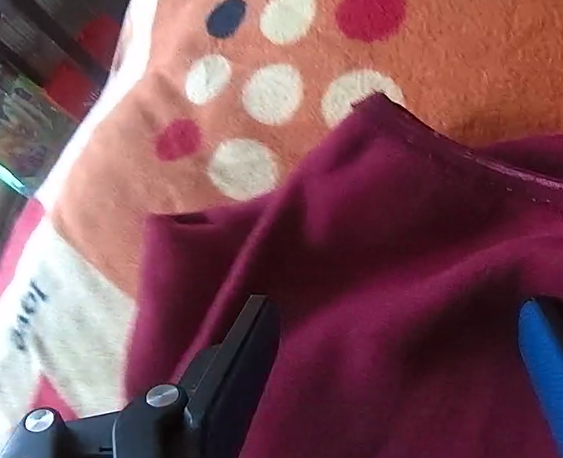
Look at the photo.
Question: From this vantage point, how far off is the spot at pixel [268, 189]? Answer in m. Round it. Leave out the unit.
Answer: 0.20

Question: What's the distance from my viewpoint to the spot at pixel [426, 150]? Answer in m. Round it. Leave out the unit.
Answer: 0.12

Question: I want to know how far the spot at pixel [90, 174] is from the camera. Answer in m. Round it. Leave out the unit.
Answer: 0.27

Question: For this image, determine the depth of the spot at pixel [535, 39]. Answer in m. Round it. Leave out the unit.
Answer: 0.12

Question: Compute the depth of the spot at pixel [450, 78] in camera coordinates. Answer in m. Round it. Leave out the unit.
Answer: 0.14

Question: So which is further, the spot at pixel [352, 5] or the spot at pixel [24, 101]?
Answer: spot at pixel [24, 101]

